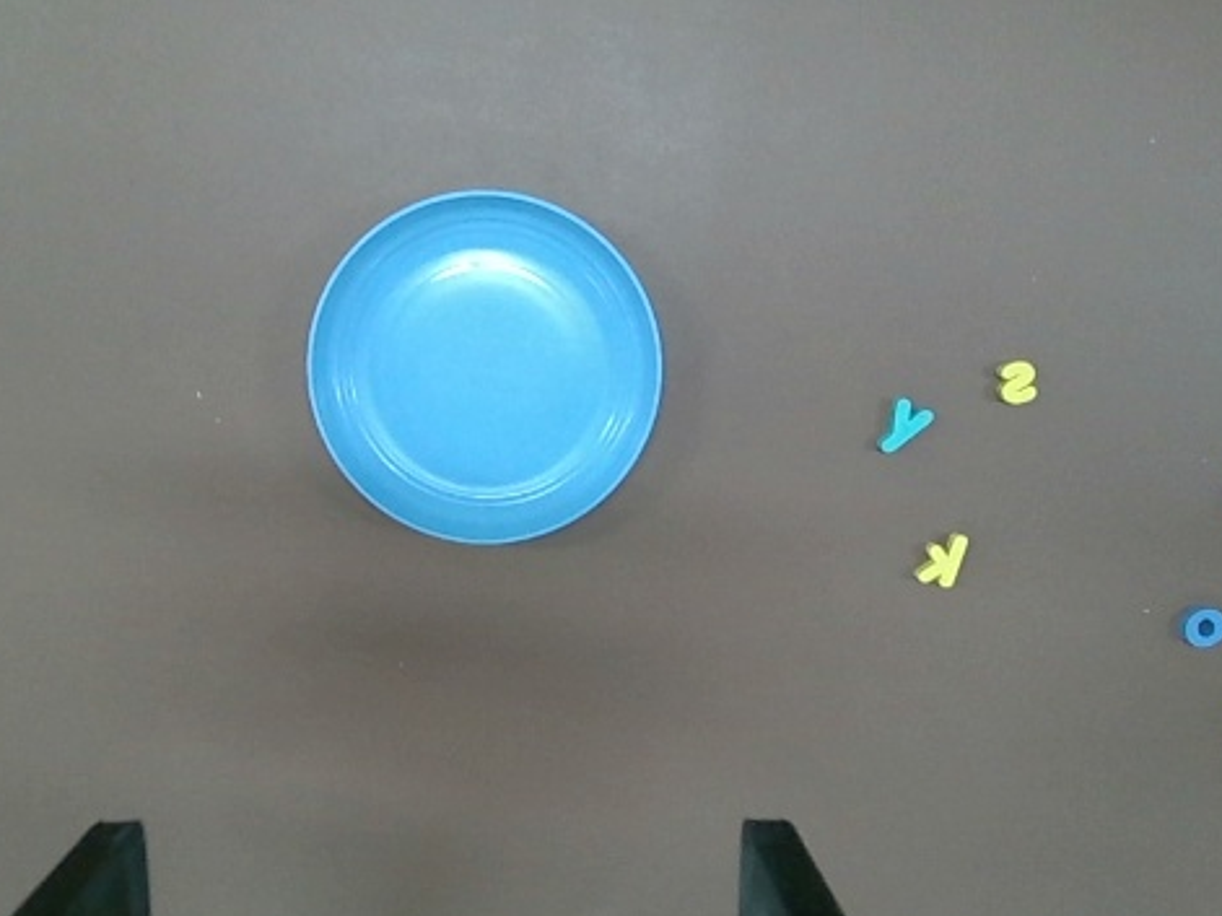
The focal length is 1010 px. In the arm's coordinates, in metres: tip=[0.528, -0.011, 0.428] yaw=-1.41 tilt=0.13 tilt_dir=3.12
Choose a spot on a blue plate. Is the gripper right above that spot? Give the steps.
Blue plate: at (483, 346)
Where the gripper would land: (511, 409)
Gap right in the image ≈ -0.015 m
Gap up in the image ≈ 0.037 m
Image right, in the arm's axes = (cos(yaw), sin(yaw)) = (cos(-1.41), sin(-1.41)) = (0.160, -0.987)
Image up, in the arm's axes = (-sin(yaw), cos(yaw)) = (0.987, 0.160)
Move = gap right · image right + gap up · image up = -0.015 · (0.160, -0.987) + 0.037 · (0.987, 0.160) = (0.034, 0.021) m
Goal = tip + move = (0.528, -0.011) + (0.034, 0.021) = (0.562, 0.010) m
Distance to move = √(0.034² + 0.021²) = 0.040 m
Lined up (within 0.02 m)? 0.040 ≥ 0.02, so no
